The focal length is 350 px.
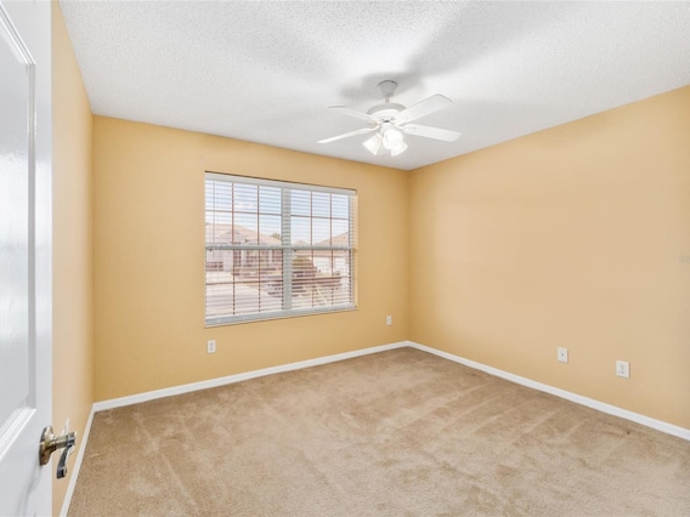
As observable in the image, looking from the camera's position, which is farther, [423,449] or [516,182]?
[516,182]

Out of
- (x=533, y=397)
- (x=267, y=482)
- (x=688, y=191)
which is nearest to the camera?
(x=267, y=482)

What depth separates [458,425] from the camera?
2703 millimetres

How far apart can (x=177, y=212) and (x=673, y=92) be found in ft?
13.4

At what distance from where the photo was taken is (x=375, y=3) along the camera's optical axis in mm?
1679

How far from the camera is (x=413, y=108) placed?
2199 mm

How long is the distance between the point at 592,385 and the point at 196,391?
3.54 meters

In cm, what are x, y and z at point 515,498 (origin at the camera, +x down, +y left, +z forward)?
(131, -92, 193)

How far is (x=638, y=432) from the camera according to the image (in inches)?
104

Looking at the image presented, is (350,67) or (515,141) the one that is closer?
(350,67)

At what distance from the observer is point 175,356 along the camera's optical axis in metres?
3.22

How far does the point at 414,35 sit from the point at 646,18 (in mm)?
1155

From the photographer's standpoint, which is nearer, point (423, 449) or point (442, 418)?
point (423, 449)

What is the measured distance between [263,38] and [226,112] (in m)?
1.10

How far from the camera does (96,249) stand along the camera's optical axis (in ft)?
9.41

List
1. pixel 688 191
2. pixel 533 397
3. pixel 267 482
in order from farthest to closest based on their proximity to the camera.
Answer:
pixel 533 397
pixel 688 191
pixel 267 482

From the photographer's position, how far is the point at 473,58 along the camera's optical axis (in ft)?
7.05

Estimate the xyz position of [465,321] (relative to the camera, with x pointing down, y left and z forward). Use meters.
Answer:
(0.74, -1.42, 4.16)

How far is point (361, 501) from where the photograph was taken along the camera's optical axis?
1.89m

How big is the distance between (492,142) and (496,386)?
2.51 meters

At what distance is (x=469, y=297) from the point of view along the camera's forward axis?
163 inches

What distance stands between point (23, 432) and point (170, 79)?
2398 mm

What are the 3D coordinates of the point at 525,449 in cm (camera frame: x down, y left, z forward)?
(129, -121, 238)
